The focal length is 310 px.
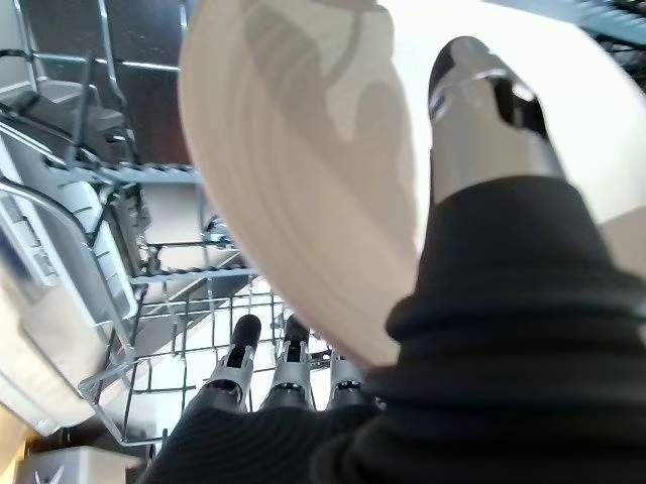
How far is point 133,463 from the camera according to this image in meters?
1.344

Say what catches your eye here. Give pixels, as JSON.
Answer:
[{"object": "cream plate", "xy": [303, 131]}]
